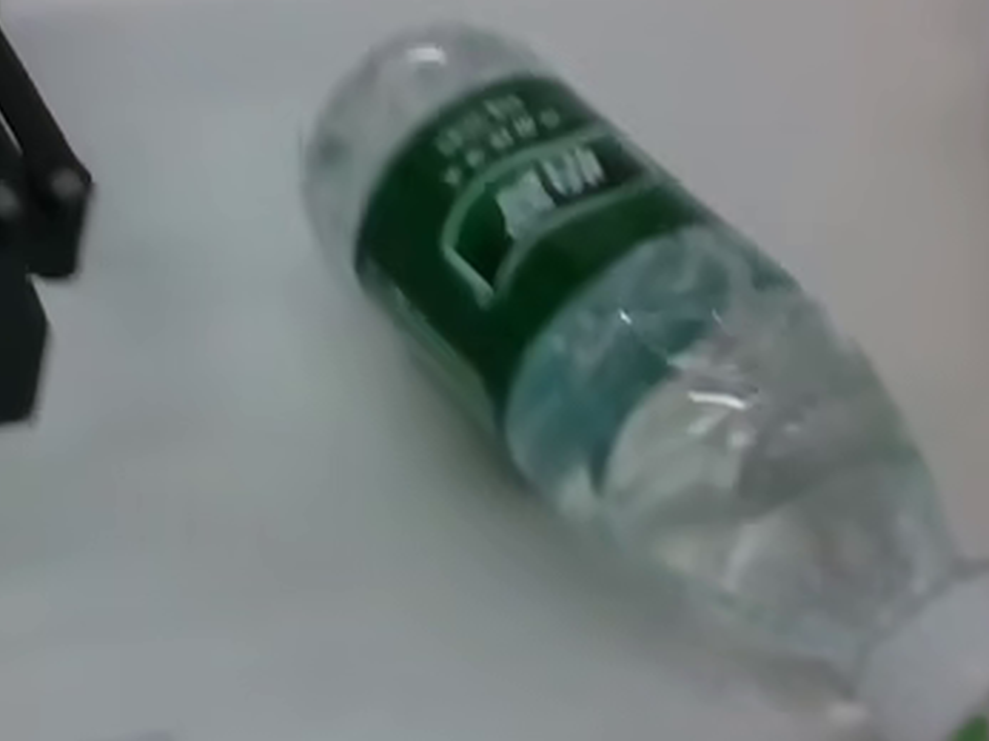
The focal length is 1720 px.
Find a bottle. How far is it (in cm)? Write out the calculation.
Location: (648, 366)
Endpoints: (566, 517), (796, 288)
Span in pixels = sqrt((796 - 566)^2 + (517 - 288)^2) = 325 px
Actual span ≈ 5.8 cm
Depth = focal length * actual span / span in pixels = 1720 * 5.8 / 325 = 30.7 cm
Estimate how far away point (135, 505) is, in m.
0.355
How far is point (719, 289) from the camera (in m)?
0.303
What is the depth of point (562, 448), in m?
0.313
